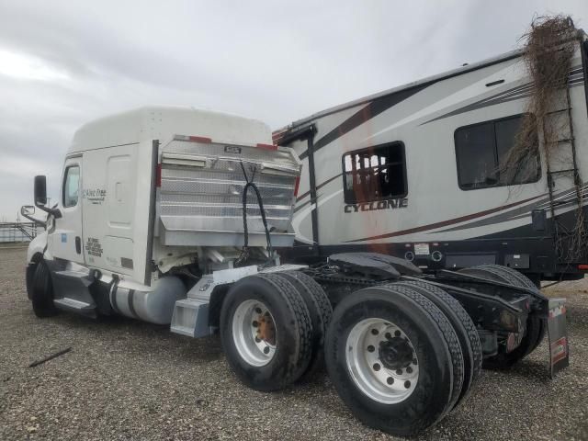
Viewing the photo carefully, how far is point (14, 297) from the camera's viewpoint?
9.30 m

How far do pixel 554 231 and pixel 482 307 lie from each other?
110 inches

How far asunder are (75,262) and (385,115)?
480 cm

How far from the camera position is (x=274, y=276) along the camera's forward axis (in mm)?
4156

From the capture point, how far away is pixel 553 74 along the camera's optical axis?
5.54 metres

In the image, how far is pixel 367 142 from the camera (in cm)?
723

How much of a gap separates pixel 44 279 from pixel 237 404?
4560 mm

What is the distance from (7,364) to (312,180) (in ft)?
16.2

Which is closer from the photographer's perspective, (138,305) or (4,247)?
(138,305)

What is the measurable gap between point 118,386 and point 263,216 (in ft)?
8.22

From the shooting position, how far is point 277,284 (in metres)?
3.99

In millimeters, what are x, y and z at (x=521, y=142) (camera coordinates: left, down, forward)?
(-2734, -933, 5777)

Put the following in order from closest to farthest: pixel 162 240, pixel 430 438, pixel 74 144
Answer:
pixel 430 438 → pixel 162 240 → pixel 74 144

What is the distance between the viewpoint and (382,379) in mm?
3363

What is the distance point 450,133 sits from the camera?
6414 millimetres

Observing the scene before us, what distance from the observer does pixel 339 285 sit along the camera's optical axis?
13.4ft

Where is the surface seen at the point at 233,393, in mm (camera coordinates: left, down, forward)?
(495, 1424, 3951)

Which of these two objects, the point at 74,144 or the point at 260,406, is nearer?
the point at 260,406

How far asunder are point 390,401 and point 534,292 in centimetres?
144

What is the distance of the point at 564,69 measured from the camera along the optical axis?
18.1 feet

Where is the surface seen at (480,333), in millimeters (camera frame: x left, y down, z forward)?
(-1361, 823, 3516)

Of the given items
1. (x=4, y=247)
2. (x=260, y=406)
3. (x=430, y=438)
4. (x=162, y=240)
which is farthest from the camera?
(x=4, y=247)
